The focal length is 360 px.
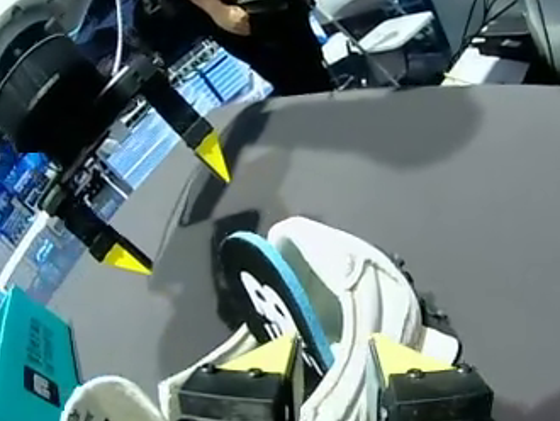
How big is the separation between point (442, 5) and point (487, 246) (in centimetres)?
105.3

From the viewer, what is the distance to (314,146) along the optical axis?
0.466m

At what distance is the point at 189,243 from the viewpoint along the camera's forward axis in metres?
0.496

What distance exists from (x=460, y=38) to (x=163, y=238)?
3.532 feet

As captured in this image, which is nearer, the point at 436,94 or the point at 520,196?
the point at 520,196

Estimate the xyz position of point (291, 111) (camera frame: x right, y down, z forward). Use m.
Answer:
(0.016, -0.170, 0.603)

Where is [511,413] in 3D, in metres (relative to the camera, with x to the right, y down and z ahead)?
(0.120, 0.114, 0.143)

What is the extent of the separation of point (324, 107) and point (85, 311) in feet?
1.834

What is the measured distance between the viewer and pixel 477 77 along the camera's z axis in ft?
2.328

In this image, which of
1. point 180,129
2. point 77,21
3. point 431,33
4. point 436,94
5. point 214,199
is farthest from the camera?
point 431,33

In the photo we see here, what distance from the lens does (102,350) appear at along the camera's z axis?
1.497 feet

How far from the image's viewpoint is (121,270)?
58.9 centimetres

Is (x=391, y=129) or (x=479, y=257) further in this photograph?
(x=391, y=129)

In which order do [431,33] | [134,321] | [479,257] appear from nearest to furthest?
1. [479,257]
2. [134,321]
3. [431,33]

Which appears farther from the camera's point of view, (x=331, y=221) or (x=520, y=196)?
(x=331, y=221)

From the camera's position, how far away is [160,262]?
51.3 centimetres

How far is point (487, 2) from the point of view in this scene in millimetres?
767

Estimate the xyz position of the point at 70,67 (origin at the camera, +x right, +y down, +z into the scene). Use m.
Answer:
(-0.123, -0.078, 0.167)

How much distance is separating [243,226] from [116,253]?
0.209 m

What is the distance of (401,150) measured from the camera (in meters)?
0.355

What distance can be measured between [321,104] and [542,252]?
42.3 centimetres

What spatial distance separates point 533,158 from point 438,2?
97.7cm

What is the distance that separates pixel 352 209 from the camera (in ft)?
1.114
